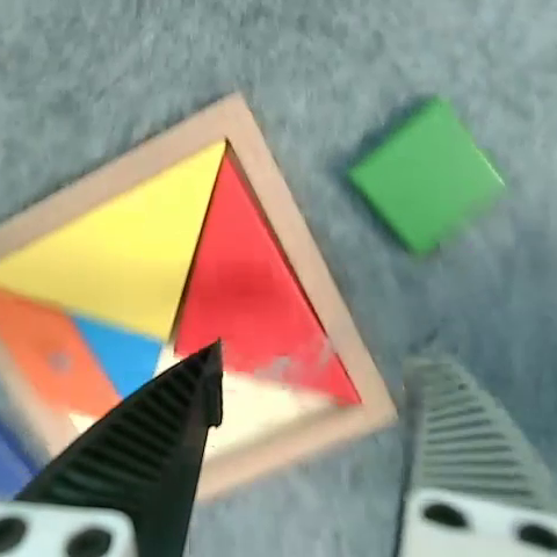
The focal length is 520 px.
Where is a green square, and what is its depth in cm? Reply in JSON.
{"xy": [426, 174], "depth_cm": 16.2}
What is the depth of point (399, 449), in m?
0.200
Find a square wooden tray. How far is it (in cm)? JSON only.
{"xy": [291, 238], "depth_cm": 17.1}
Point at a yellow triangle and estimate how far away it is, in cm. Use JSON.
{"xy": [121, 250], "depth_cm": 17.3}
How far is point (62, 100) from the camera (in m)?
0.171
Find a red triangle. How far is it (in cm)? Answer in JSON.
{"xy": [248, 290], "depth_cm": 17.5}
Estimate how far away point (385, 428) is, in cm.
19.8
